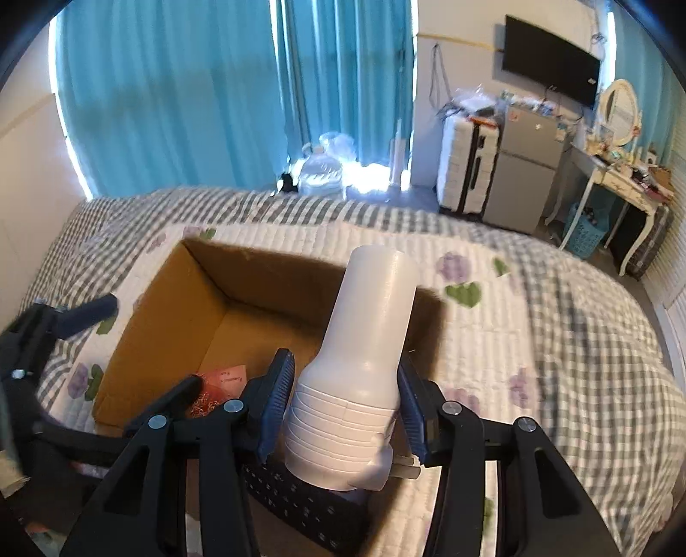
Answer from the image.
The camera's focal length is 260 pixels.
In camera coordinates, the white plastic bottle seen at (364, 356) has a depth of 0.099 m.
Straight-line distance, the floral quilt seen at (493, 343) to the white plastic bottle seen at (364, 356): 0.210 m.
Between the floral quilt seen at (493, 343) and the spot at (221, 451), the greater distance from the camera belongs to the floral quilt seen at (493, 343).
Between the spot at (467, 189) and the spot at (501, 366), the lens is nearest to the spot at (501, 366).
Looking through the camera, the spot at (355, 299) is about 0.108 m away.
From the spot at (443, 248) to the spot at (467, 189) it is 1.346 m.
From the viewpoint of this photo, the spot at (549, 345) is 0.235 m away.
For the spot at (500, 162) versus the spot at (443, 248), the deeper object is the spot at (500, 162).
